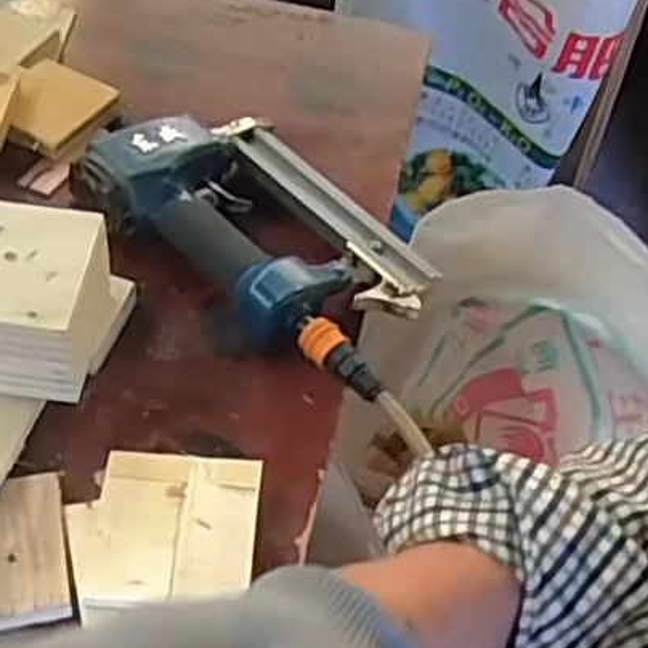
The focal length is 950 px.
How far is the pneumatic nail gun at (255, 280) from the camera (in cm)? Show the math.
Opposite edges: (169, 116), (402, 312)
Physical size ≈ 21.5 cm
Size in pixels = √((402 - 169)² + (312 - 116)²) = 304 px
Depth = focal length · physical size / size in pixels = 950 · 21.5 / 304 = 67.2 cm
